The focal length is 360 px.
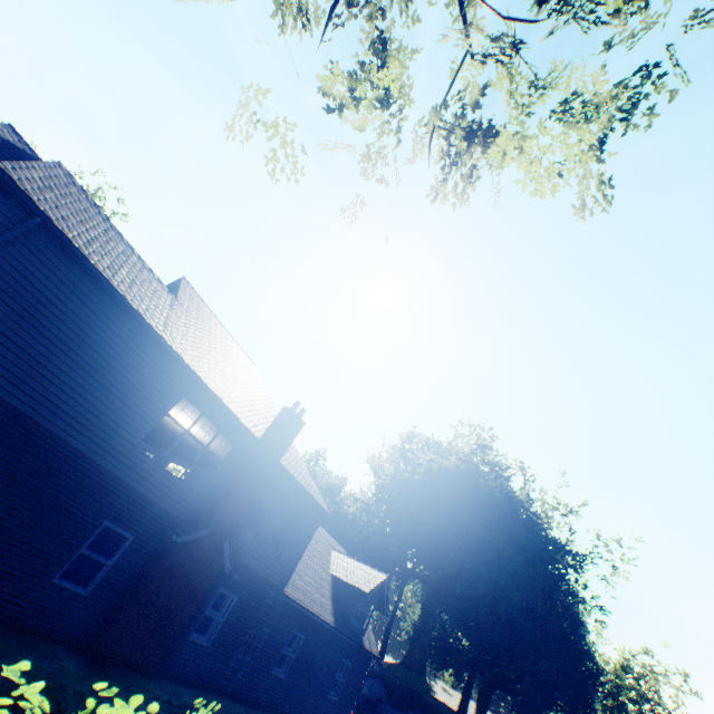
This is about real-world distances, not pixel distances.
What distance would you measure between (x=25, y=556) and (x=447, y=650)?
193ft

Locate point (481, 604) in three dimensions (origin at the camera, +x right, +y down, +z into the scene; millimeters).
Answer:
(17259, 34285, 49531)

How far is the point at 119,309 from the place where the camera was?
979 cm

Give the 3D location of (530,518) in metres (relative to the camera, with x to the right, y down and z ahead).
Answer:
(21.52, 20.00, 44.28)

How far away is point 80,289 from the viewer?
9.09 m

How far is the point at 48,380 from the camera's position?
8.63 meters

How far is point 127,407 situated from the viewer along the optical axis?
10.0m

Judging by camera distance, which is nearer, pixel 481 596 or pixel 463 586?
pixel 481 596

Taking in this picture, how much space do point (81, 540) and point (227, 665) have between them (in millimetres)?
7616

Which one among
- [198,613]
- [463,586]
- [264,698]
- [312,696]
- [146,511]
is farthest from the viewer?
[463,586]

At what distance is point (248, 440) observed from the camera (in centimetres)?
1321

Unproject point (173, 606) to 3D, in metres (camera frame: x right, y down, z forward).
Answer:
(-5.44, 7.39, 10.59)

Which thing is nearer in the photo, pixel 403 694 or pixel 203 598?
pixel 203 598

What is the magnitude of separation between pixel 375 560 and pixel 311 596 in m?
34.0

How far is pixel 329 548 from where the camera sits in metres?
23.0

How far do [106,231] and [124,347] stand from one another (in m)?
4.00

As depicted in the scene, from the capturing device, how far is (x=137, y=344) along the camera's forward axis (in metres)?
10.2

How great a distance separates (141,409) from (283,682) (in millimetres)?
13342

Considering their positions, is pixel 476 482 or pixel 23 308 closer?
pixel 23 308

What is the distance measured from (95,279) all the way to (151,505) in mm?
6589

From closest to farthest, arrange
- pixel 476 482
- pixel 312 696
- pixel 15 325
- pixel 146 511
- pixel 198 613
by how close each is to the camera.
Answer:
pixel 15 325, pixel 146 511, pixel 198 613, pixel 312 696, pixel 476 482

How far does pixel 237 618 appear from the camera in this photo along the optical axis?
13.0 meters

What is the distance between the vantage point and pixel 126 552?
1009cm
